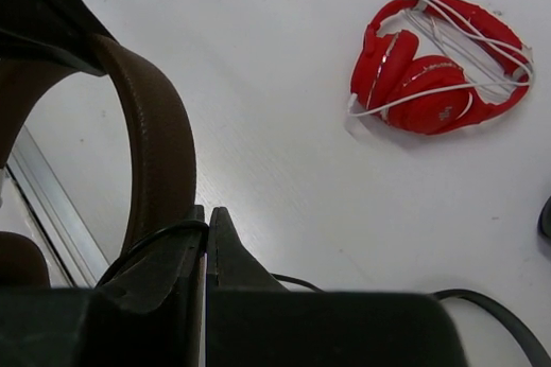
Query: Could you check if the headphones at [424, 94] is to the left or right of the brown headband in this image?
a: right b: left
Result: a
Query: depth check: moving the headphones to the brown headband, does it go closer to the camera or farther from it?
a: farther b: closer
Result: b
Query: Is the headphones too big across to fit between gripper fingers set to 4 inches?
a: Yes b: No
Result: a
